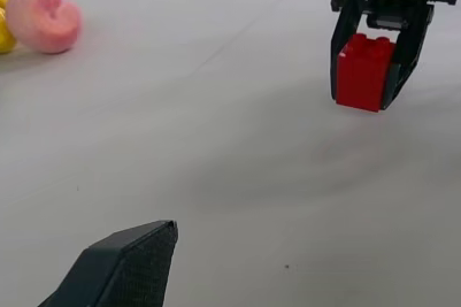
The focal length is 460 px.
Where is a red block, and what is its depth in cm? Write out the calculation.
Position in the image: (365, 56)
Opposite edges: (353, 107), (369, 39)
Span in the image = √((369 - 353)² + (107 - 39)²) = 70 px
Actual span ≈ 4.7 cm
Depth = focal length · actual span / span in the image = 460 · 4.7 / 70 = 30.9 cm
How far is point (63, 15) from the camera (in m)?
0.48
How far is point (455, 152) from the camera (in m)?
0.30
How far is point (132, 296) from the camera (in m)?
0.07
